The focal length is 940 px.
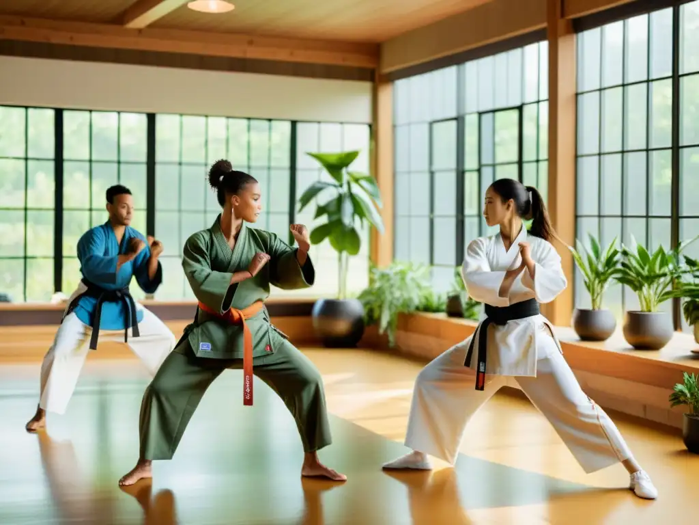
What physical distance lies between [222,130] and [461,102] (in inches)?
81.1

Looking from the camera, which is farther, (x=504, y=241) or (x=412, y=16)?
(x=412, y=16)

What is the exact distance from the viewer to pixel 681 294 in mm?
4828

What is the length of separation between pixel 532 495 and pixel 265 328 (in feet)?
3.89

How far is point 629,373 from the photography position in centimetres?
504

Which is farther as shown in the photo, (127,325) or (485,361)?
(127,325)

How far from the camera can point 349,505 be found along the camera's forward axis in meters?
3.37

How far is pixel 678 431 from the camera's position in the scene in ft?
15.4

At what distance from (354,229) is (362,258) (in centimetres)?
90

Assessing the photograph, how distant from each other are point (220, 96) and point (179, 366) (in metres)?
4.71

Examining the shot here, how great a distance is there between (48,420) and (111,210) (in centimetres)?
115

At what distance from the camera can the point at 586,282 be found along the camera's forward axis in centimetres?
552

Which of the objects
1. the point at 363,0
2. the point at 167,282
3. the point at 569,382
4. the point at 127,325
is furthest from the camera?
the point at 167,282

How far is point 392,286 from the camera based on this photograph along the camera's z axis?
751cm

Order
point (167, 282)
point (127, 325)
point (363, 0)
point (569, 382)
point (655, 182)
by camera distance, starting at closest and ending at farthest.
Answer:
point (569, 382), point (127, 325), point (655, 182), point (363, 0), point (167, 282)

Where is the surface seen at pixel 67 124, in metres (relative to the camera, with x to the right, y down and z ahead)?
(-2.27, -1.11, 7.61)

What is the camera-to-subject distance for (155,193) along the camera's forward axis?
7.88 m

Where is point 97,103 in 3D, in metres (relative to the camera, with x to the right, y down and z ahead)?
(-2.02, -1.28, 7.57)

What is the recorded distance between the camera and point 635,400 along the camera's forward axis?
5.03 metres

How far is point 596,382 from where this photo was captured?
17.4ft

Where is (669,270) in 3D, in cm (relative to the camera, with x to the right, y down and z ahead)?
(171, 4, 504)

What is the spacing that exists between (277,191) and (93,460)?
176 inches

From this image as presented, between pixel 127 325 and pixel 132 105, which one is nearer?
pixel 127 325
